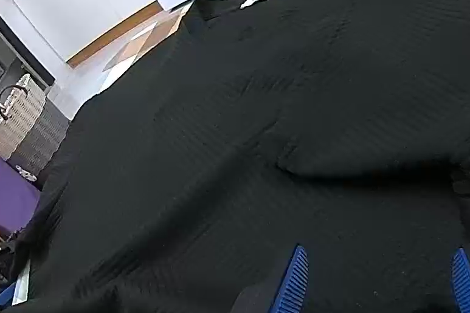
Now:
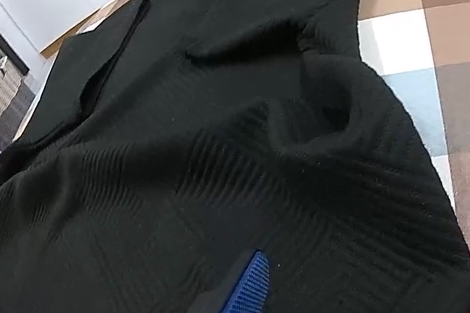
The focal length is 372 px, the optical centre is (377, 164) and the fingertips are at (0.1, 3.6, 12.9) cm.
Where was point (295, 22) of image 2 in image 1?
[455, 160]
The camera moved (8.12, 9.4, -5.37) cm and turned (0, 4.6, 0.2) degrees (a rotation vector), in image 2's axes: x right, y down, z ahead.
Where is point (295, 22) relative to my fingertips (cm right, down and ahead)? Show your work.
In image 1: (455, 160)
Lens distortion: too large to triangulate
Estimated depth ≈ 25.0 cm
Right of the camera ≈ -5.9 cm
Down from the camera ≈ -10.3 cm
Offset = (right, down, depth) − fingertips = (-5.9, -10.3, 25.0) − (0.1, 3.6, 12.9) = (-6.0, -13.9, 12.1) cm
Between the fingers? no
